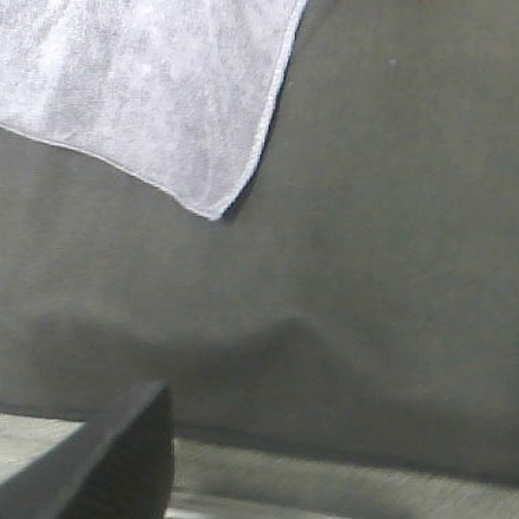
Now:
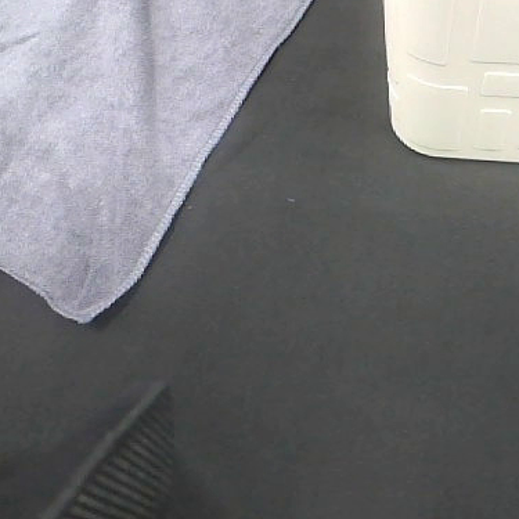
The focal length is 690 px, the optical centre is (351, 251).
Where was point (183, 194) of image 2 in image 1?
[281, 70]
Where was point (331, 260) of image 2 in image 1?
[441, 125]
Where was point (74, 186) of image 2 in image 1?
[176, 76]
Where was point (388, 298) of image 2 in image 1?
[504, 159]
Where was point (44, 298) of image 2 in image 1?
[175, 197]
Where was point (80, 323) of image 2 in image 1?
[212, 219]
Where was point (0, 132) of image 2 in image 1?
[94, 26]
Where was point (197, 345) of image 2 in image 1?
[320, 228]
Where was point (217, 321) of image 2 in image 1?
[336, 203]
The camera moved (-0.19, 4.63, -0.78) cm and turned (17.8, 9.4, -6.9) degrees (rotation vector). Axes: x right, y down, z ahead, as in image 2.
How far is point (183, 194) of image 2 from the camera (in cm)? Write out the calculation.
Same point in image 1: (281, 70)
Lens distortion: small
Corrected for the turn = (281, 70) rotated by (-17.8, -9.4, 6.9) degrees = (177, 273)
Parallax in y = 273 − 194 = 79 px
Pixels from centre = 273 − 251 = 22 px
Depth = (focal length × move down − pixels from centre × move ahead) / parallax = (690 × 4.63 − 22 × (-0.78)) / 79 = (3194.7 − (-17.16)) / 79 = 3211.86 / 79 = 40.7 cm
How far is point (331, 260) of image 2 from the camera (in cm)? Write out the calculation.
Same point in image 1: (441, 125)
Lens distortion: small
Corrected for the turn = (441, 125) rotated by (-17.8, -9.4, 6.9) degrees = (328, 346)
Parallax in y = 346 − 260 = 86 px
Pixels from centre = 346 − 251 = 95 px
Depth = (focal length × move down − pixels from centre × move ahead) / parallax = (690 × 4.63 − 95 × (-0.78)) / 86 = (3194.7 − (-74.1)) / 86 = 3268.8 / 86 = 38.0 cm
